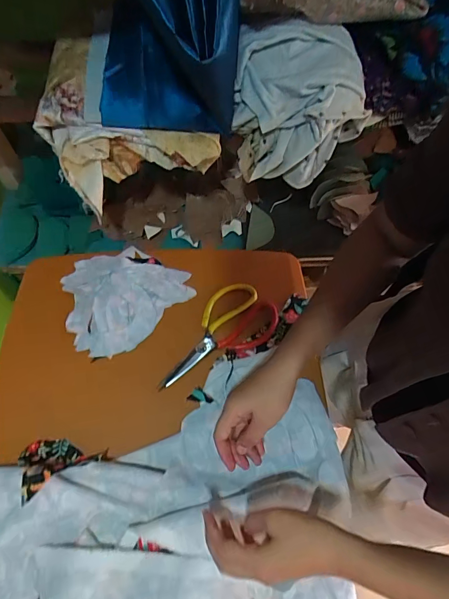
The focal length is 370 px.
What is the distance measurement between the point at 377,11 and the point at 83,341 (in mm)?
608

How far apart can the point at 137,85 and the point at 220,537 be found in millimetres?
537

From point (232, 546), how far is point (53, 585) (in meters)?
0.240

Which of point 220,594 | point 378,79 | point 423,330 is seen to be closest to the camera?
point 423,330

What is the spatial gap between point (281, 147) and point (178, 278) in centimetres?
25.6

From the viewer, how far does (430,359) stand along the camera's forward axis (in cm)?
28.2

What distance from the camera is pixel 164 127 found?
529mm

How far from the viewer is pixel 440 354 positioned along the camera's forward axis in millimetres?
272

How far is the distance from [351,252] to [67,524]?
0.474m

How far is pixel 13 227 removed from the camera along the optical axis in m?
0.772

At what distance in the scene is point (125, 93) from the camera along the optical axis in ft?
1.629

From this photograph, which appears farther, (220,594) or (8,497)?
(8,497)

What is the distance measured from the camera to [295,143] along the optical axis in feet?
1.766

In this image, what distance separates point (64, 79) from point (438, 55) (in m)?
0.503

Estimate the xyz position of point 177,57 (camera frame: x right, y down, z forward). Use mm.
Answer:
(-60, -312, 483)

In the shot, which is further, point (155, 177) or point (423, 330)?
point (155, 177)

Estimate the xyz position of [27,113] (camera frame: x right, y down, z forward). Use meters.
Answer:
(-0.310, -0.293, 0.591)

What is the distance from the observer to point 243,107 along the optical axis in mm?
515

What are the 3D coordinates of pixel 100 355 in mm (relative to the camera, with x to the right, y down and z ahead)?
(-187, 84, 564)

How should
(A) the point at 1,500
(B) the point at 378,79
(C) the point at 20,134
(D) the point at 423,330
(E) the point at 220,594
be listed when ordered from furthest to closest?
1. (C) the point at 20,134
2. (B) the point at 378,79
3. (A) the point at 1,500
4. (E) the point at 220,594
5. (D) the point at 423,330

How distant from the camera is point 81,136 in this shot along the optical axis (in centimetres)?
51.7

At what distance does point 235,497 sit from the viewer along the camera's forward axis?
1.424 ft

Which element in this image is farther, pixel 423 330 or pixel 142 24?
pixel 142 24
